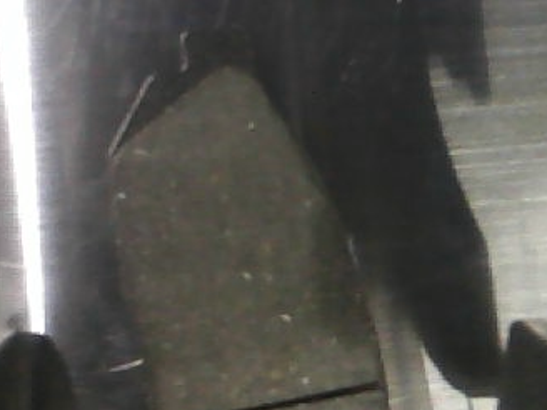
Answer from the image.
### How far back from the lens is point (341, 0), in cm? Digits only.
13.3

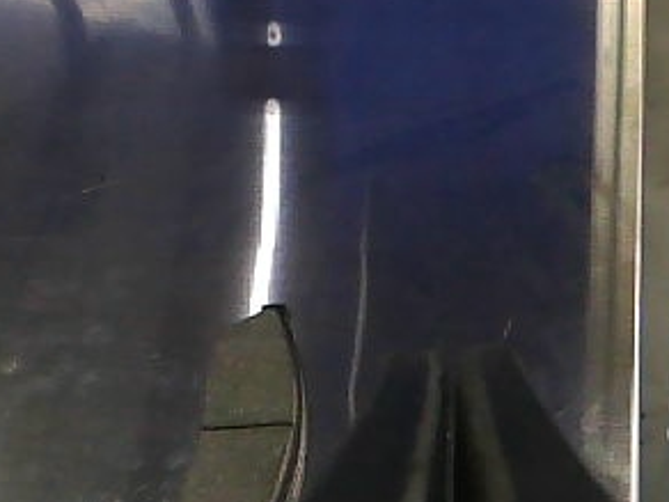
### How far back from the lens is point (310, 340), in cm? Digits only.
43.7

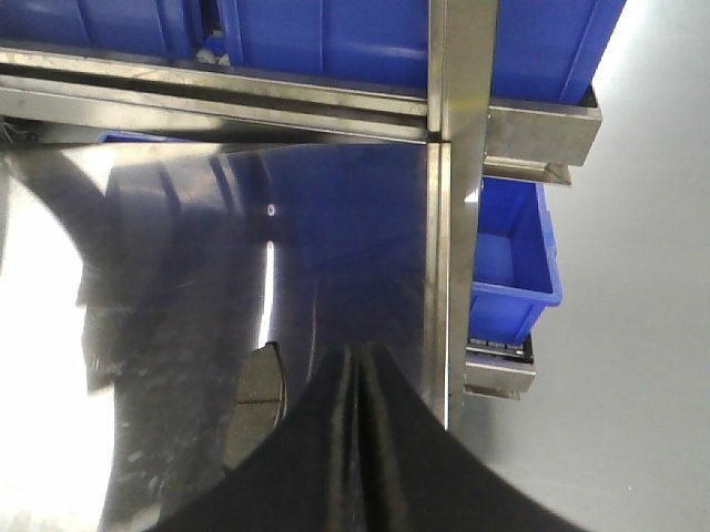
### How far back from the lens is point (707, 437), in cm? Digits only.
117.5

